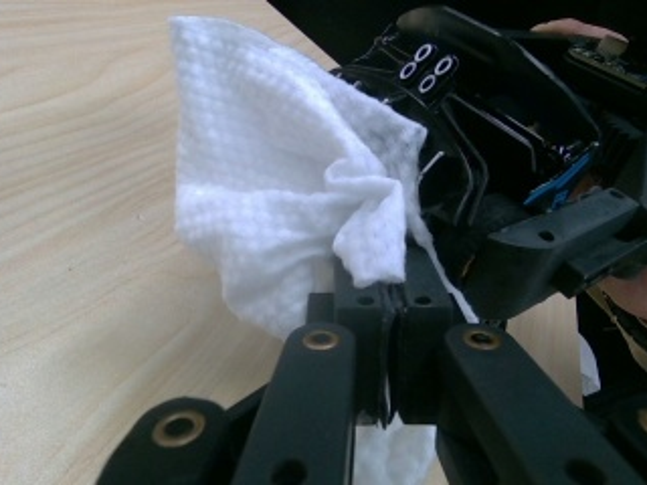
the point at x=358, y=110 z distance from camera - 10.1 cm
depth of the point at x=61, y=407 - 14.1 cm
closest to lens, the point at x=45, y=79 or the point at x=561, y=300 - the point at x=45, y=79
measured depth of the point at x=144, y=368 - 16.1 cm
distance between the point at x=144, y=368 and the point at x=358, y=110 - 12.2 cm
